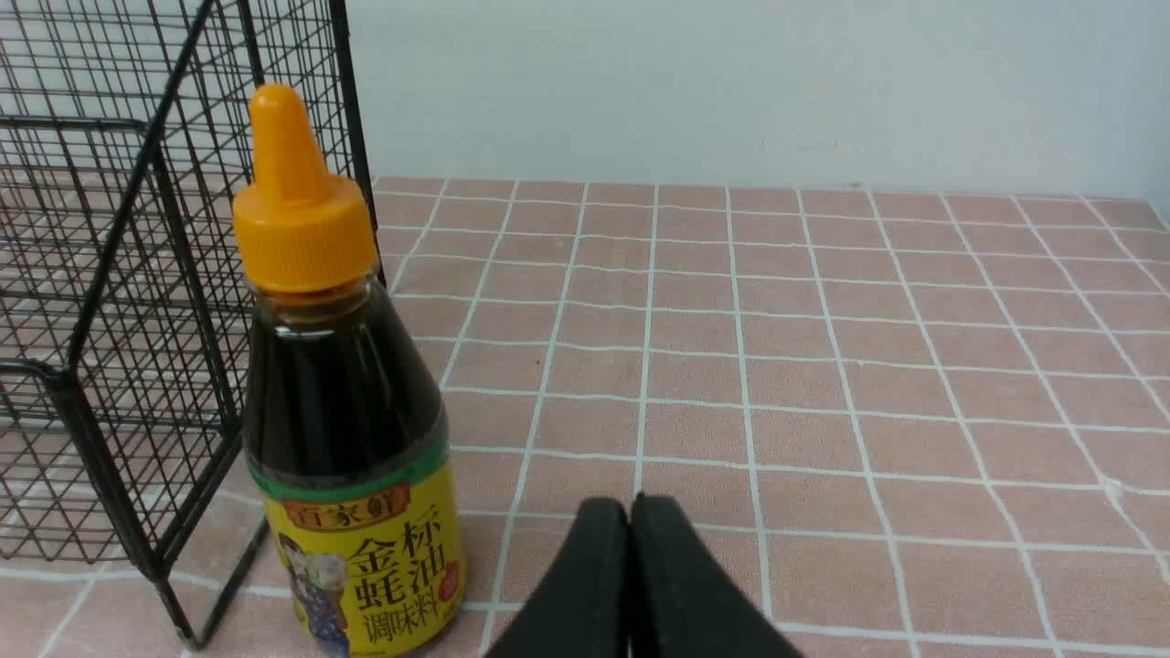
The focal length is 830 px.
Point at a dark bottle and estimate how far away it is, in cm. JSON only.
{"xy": [343, 410], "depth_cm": 22.0}
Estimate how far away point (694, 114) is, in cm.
55.3
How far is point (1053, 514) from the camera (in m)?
0.335
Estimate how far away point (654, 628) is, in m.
0.084
